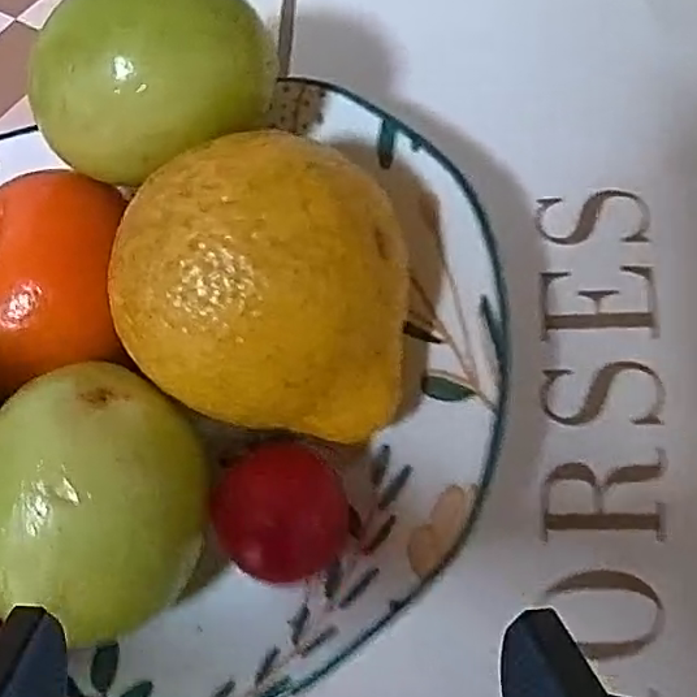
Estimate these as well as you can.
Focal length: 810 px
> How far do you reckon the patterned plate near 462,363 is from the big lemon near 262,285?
About 0.048 metres apart.
